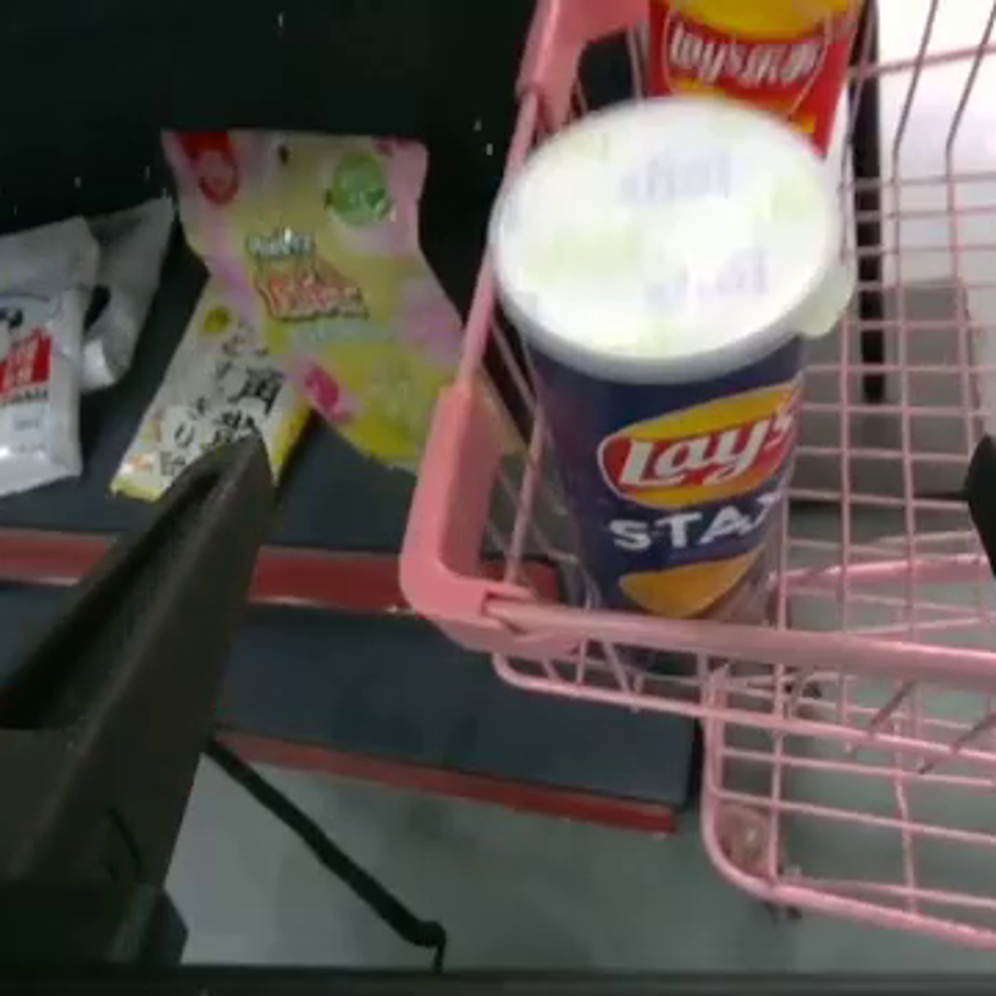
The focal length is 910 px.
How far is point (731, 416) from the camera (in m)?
0.192
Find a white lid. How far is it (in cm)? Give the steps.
Position in the image: (668, 217)
Opposite edges: (497, 268), (838, 211)
Size in the image = √((838 − 497)² + (268 − 211)²) = 346 px
True size ≈ 6.8 cm
Distance from the camera = focal length × true size / size in the image = 910 × 6.8 / 346 = 17.9 cm
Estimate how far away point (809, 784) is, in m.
0.877
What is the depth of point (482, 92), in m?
0.408
